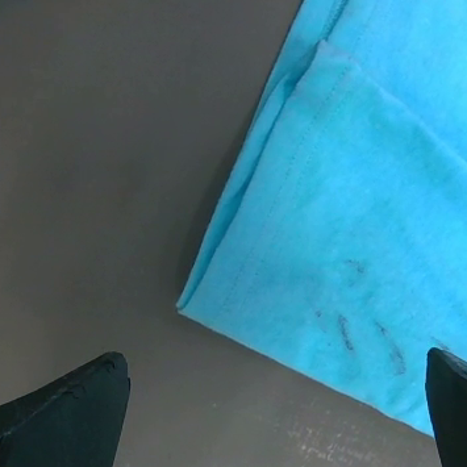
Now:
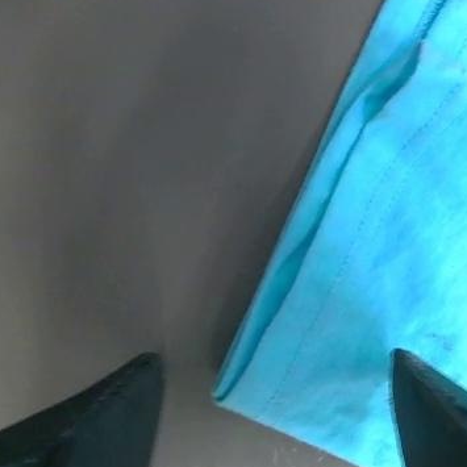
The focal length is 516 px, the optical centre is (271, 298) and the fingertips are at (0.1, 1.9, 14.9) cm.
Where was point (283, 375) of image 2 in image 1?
[231, 286]
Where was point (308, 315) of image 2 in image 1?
[248, 242]
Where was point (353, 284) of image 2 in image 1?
[282, 220]
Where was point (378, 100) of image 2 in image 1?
[293, 84]
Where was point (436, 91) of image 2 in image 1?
[331, 72]
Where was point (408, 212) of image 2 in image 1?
[322, 167]
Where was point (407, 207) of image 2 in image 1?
[321, 163]
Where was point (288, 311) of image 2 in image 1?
[232, 238]
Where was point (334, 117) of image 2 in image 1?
[262, 99]
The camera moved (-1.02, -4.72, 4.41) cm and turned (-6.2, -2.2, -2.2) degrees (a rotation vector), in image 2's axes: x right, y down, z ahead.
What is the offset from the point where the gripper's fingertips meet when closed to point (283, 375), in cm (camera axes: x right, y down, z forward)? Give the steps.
Match in image 1: (231, 286)
Lens distortion: small
With the camera's turn undone = (231, 286) rotated by (6.2, 2.2, 2.2) degrees = (252, 229)
Shift in y = 229 - 375 = -146 px
Pixels from centre = 229 - 298 = -69 px
Depth = (focal length * move down - pixels from centre * move ahead) / shift = (516 * (-4.72) - (-69) * 4.41) / (-146) = (-2435.52 - (-304.29)) / (-146) = -2131.23 / (-146) = 14.6 cm
Right of the camera = (x - centre x) * depth / focal length = (283 - 271) * 14.6 / 516 = 0.3 cm
Down from the camera = (y - centre y) * depth / focal length = (375 - 298) * 14.6 / 516 = 2.2 cm
From the fingertips = (right, down, depth) - fingertips = (0.3, 2.2, 14.6) - (0.1, 1.9, 14.9) = (0.2, 0.3, -0.3) cm
Would the fingertips close on that exact spot? yes
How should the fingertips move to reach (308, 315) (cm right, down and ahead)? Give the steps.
Match in image 1: (248, 242)
Lens distortion: small
With the camera's turn undone = (248, 242) rotated by (6.2, 2.2, 2.2) degrees = (271, 184)
Shift in y = 184 - 315 = -131 px
Pixels from centre = 184 - 298 = -114 px
Depth = (focal length * move down - pixels from centre * move ahead) / shift = (516 * (-4.72) - (-114) * 4.41) / (-131) = (-2435.52 - (-502.74)) / (-131) = -1932.78 / (-131) = 14.8 cm
Right of the camera = (x - centre x) * depth / focal length = (308 - 271) * 14.8 / 516 = 1.1 cm
Down from the camera = (y - centre y) * depth / focal length = (315 - 298) * 14.8 / 516 = 0.5 cm
From the fingertips = (right, down, depth) - fingertips = (1.1, 0.5, 14.8) - (0.1, 1.9, 14.9) = (1.0, -1.4, -0.1) cm
Would the fingertips close on that exact spot? maybe
